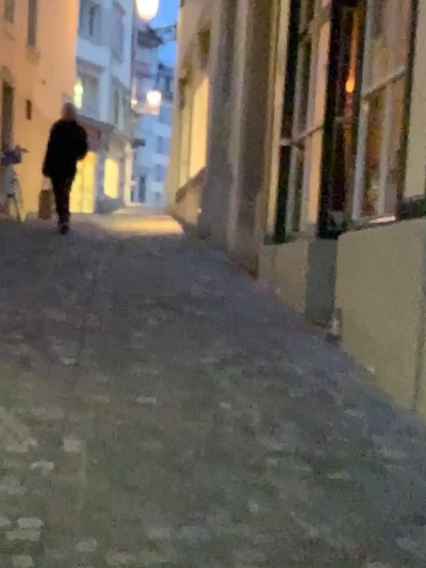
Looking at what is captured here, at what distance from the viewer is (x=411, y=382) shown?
478 cm

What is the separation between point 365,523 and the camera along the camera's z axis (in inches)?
132

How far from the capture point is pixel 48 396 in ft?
15.9

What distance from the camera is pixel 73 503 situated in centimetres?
347

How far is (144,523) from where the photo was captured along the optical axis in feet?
10.9

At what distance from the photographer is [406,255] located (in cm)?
501
